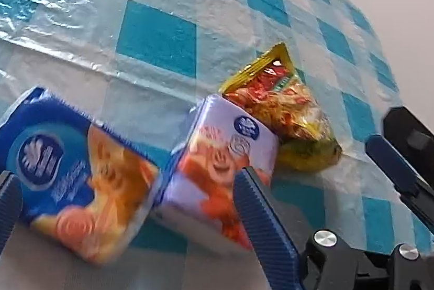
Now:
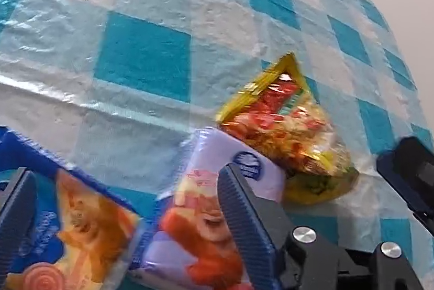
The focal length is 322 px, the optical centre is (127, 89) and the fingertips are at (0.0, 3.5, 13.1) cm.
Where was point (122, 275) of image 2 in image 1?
[143, 218]
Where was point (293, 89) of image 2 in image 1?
[284, 72]
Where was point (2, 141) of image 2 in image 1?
[39, 99]
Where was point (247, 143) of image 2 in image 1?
[246, 110]
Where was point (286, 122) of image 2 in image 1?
[278, 97]
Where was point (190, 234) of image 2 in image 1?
[202, 176]
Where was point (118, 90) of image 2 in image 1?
[137, 64]
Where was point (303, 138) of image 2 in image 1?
[293, 110]
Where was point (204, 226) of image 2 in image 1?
[214, 171]
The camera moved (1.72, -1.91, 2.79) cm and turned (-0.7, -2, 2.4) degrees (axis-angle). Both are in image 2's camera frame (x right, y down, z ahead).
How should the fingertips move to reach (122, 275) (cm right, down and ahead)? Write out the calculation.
In image 1: (143, 218)
Lens distortion: too large to triangulate
Depth: about 11.1 cm
Right of the camera: about -0.2 cm
Down from the camera: about 7.3 cm
Offset = (right, down, depth) - fingertips = (-0.2, 7.3, 11.1) - (0.0, 3.5, 13.1) = (-0.2, 3.8, -2.0) cm
Between the fingers? no
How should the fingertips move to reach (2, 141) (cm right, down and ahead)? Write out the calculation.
In image 1: (39, 99)
Lens distortion: too large to triangulate
Depth: about 12.4 cm
Right of the camera: about -5.1 cm
Down from the camera: about 2.1 cm
Offset = (right, down, depth) - fingertips = (-5.1, 2.1, 12.4) - (0.0, 3.5, 13.1) = (-5.1, -1.4, -0.7) cm
Between the fingers? no
